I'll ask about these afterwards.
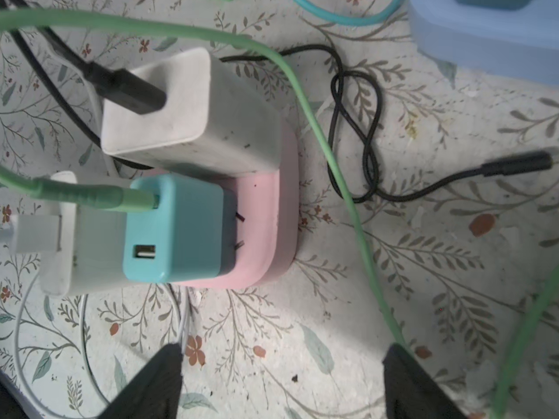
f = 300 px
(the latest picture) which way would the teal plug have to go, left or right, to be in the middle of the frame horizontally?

Right.

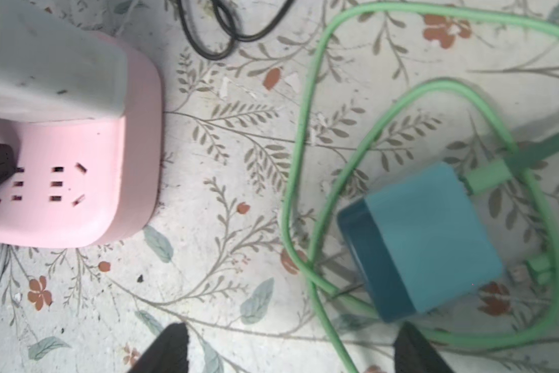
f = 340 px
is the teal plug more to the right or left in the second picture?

Right.

